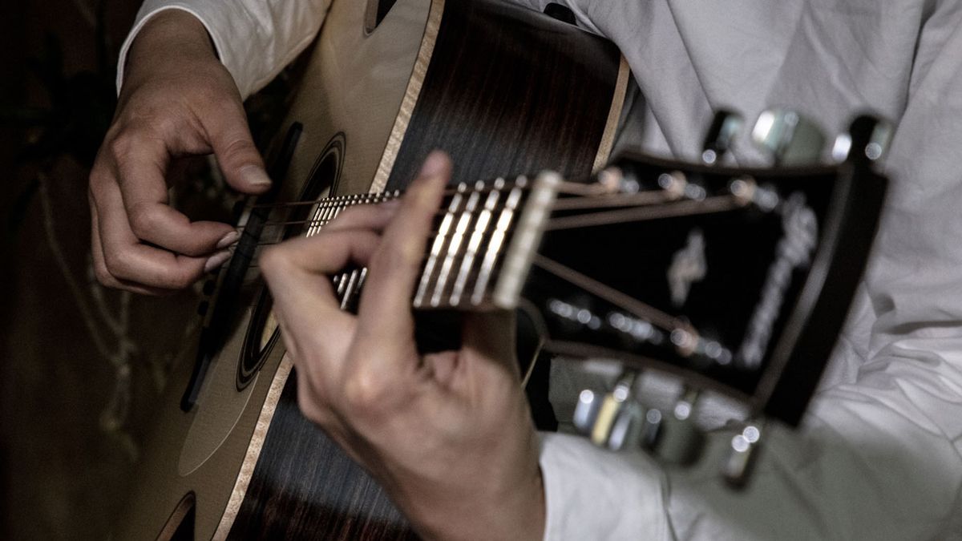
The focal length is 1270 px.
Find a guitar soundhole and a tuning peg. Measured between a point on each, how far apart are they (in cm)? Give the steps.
Guitar soundhole: at (297, 228), depth ≈ 53.6 cm
Tuning peg: at (788, 137), depth ≈ 32.3 cm
Offset across the image ≈ 15.7 cm
Depth offset = 53.6 - 32.3 = 21.3 cm
Total distance = √(offset across the image² + depth offset²) = √(15.7² + 21.3²) = 26.5 cm
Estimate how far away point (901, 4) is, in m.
0.407
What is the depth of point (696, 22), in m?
0.459
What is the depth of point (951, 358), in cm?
39.8
